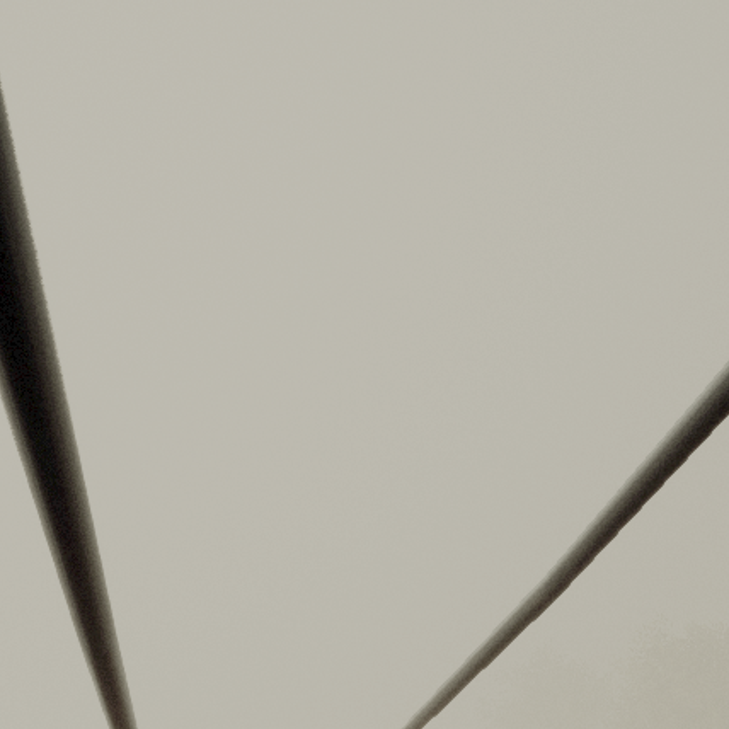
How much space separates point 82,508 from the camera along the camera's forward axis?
1.02 m

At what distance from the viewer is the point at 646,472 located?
136 centimetres

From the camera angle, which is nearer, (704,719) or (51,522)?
(51,522)

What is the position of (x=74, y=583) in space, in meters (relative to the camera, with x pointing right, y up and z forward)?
(-0.57, -0.43, 1.14)

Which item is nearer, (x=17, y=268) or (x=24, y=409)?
(x=17, y=268)

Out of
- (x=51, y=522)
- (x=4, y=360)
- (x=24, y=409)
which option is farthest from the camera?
(x=51, y=522)

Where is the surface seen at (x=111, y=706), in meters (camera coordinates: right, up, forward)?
(-0.71, -0.97, 1.66)

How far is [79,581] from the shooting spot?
1.14 m

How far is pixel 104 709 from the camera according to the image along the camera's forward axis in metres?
1.75

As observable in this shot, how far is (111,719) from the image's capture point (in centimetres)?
179

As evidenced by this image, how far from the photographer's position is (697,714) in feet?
84.0

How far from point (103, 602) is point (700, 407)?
1.41m

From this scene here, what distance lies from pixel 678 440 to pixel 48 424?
129 cm

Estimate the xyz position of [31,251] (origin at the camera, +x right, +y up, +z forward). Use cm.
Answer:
(-39, 14, 67)

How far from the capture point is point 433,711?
2.72 metres

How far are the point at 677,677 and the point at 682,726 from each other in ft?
8.76

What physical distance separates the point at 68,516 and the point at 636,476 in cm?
130

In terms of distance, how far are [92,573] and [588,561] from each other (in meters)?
1.32

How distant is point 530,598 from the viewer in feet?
6.15

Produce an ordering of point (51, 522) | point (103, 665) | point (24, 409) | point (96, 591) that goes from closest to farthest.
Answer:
1. point (24, 409)
2. point (51, 522)
3. point (96, 591)
4. point (103, 665)

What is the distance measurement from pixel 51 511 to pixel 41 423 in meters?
0.23
